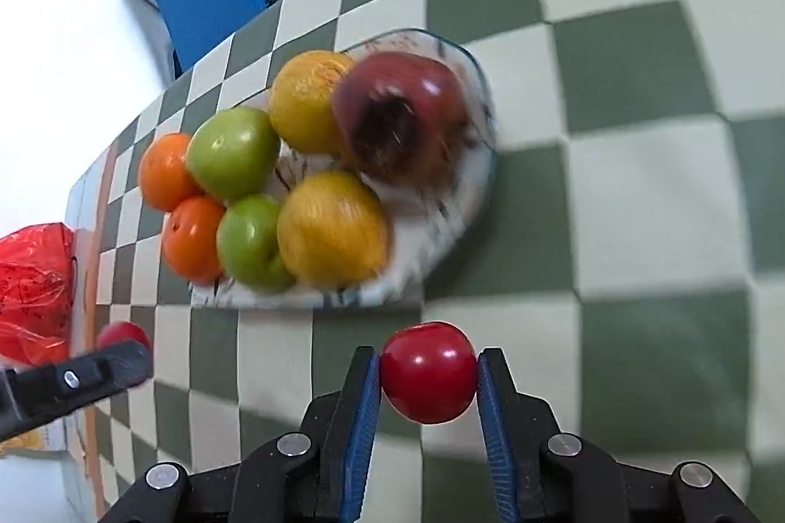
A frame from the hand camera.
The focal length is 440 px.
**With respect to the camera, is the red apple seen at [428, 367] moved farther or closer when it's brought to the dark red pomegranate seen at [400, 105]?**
farther

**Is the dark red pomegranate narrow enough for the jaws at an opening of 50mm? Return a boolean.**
false

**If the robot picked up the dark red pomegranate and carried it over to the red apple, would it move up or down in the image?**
down

